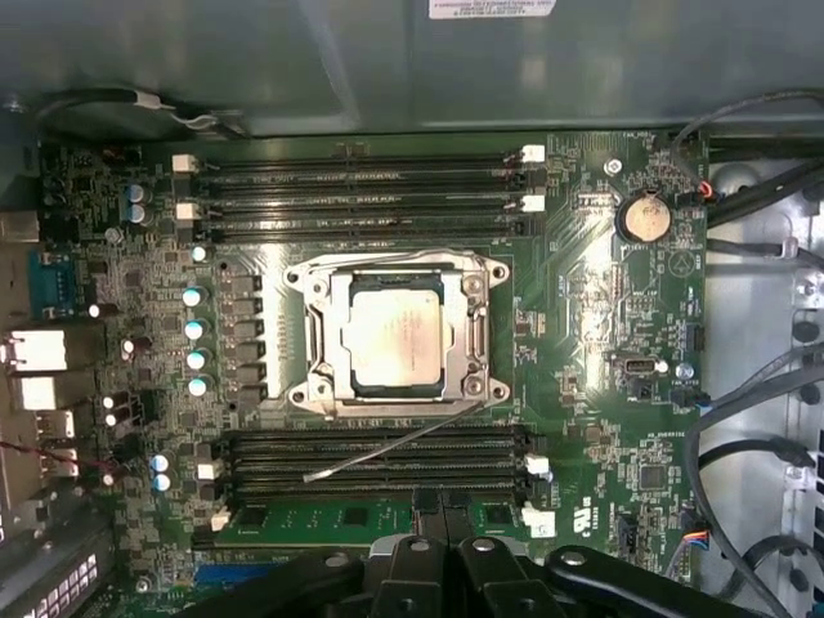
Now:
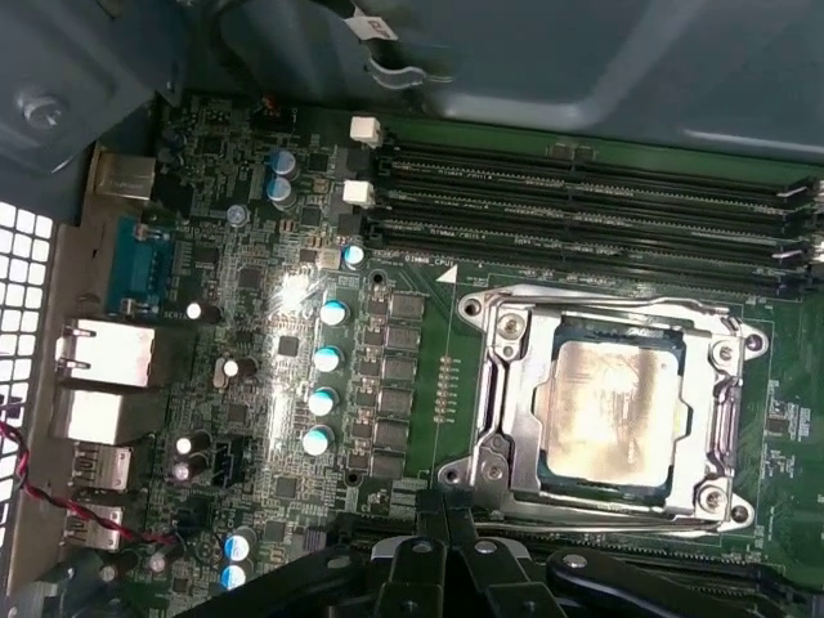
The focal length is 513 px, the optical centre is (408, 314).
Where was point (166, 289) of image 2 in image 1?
[75, 296]
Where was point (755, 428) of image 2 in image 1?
[507, 332]
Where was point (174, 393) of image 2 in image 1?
[98, 368]
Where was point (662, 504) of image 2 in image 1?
[440, 394]
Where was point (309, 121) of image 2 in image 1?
[153, 154]
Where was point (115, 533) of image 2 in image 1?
[75, 465]
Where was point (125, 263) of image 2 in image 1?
[39, 284]
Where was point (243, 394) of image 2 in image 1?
[146, 361]
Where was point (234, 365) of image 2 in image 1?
[130, 343]
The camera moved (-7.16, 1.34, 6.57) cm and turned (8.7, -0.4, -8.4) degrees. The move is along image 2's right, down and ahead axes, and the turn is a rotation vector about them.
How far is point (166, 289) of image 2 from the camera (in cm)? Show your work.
Match in image 1: (75, 296)
Lens distortion: small
Corrected for the turn = (75, 296) rotated by (-8.7, 0.4, 8.4) degrees = (81, 326)
Shift in x = 81 − 166 = -85 px
Pixels from centre = 81 − 408 = -327 px
Depth = (focal length × move right − pixels from centre × move ahead) / shift = (513 × (-7.16) − (-327) × 6.57) / (-85) = (-3673.08 − (-2148.39)) / (-85) = -1524.69 / (-85) = 17.9 cm
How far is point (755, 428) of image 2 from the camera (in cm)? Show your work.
Match in image 1: (507, 332)
Lens distortion: small
Corrected for the turn = (507, 332) rotated by (-8.7, 0.4, 8.4) degrees = (503, 426)
Shift in x = 503 − 755 = -252 px
Pixels from centre = 503 − 408 = 95 px
Depth = (focal length × move right − pixels from centre × move ahead) / shift = (513 × (-7.16) − 95 × 6.57) / (-252) = (-3673.08 − 624.15) / (-252) = -4297.23 / (-252) = 17.1 cm
